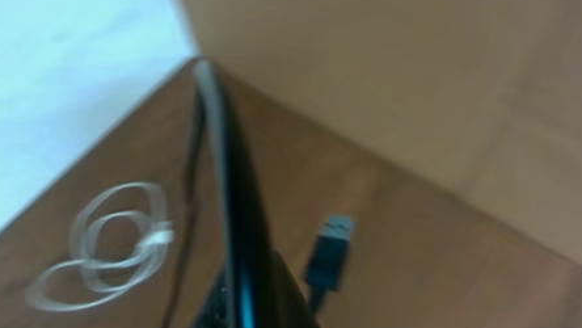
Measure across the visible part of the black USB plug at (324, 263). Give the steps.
Physical size: about 3.4 cm
Opposite edges: (310, 259), (342, 268)
Size in the image = sqrt((342 - 310)^2 + (268 - 259)^2) = 33 px
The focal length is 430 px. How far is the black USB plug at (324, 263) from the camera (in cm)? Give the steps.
Distance from the camera = focal length * physical size / size in the image = 430 * 3.4 / 33 = 44.3 cm
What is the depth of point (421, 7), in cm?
32.8
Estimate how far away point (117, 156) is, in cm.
57.3
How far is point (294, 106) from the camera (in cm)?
57.2
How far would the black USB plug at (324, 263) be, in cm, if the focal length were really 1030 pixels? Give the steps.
Distance from the camera = focal length * physical size / size in the image = 1030 * 3.4 / 33 = 106.1 cm
